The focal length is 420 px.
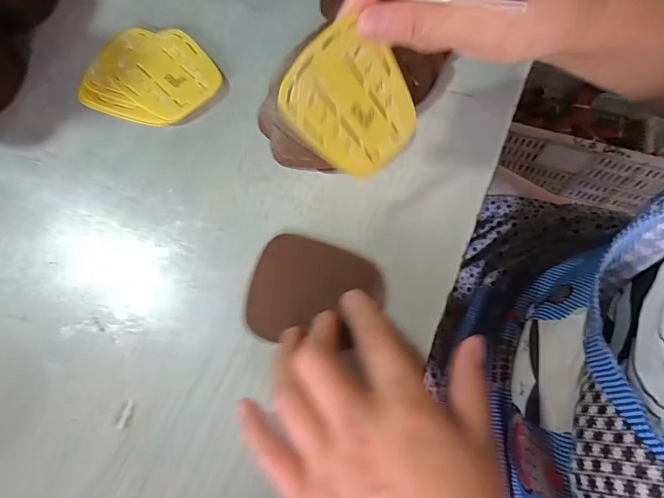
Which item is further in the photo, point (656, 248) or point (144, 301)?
point (144, 301)

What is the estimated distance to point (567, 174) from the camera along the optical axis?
3.152 ft

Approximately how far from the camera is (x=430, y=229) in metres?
0.287

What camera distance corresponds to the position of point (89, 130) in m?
0.327

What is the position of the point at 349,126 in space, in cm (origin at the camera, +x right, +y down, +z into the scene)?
(1.1, -7.3, 25.2)

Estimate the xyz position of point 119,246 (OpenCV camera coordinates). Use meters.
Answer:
(-0.147, -0.001, 0.291)

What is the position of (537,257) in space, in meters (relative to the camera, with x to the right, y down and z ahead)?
(0.218, 0.010, 0.446)

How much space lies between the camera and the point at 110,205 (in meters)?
0.306

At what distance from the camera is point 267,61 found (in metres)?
0.352

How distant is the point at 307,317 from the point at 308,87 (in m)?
0.137

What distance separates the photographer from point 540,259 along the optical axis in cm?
44.2

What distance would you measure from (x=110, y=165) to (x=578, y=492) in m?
0.359

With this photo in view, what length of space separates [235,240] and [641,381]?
0.244 metres

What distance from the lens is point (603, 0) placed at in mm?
231

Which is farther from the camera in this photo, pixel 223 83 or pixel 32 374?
pixel 223 83

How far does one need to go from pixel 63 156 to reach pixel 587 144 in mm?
912

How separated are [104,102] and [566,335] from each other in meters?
0.383

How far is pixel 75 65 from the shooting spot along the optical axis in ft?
1.164

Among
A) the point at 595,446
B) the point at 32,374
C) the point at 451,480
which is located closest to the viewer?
the point at 451,480

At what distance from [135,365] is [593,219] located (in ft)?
1.469

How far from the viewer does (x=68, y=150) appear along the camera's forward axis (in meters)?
0.323

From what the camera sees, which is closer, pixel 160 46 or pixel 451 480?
pixel 451 480

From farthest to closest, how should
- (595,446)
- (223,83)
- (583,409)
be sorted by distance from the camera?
(223,83) > (583,409) > (595,446)
